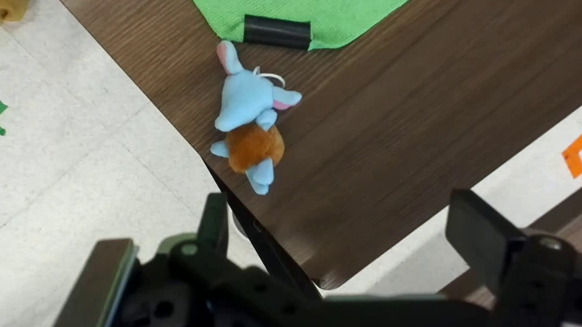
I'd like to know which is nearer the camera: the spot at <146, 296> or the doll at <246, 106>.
The spot at <146, 296> is closer.
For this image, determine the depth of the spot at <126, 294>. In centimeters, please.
About 9.7 centimeters.
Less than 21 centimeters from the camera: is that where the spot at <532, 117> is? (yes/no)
no
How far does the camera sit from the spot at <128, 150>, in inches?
39.8 inches.
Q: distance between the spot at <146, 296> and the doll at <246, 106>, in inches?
8.0 inches or so.
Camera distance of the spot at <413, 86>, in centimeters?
35.2 centimeters, roughly.
